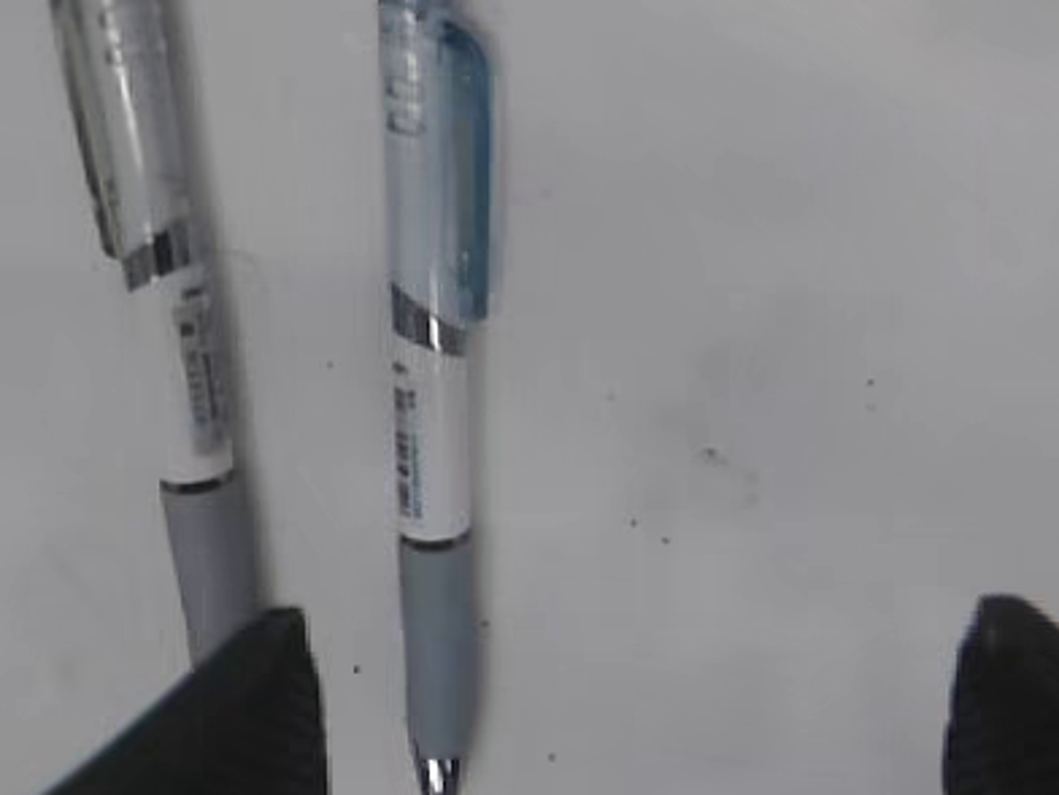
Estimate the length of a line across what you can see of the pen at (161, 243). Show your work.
Physical size ≈ 1.4 cm
Edge pixels: (106, 252), (199, 237)
Apparent size = sqrt((199 - 106)^2 + (252 - 237)^2) = 94 px
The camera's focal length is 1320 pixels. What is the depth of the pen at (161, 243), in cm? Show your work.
Depth = focal length * physical size / apparent size = 1320 * 1.4 / 94 = 19.7 cm
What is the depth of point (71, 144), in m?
0.203
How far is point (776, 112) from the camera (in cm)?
20.1
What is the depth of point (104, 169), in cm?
19.6
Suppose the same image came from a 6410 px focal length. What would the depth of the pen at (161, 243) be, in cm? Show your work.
Depth = focal length * physical size / apparent size = 6410 * 1.4 / 94 = 95.5 cm
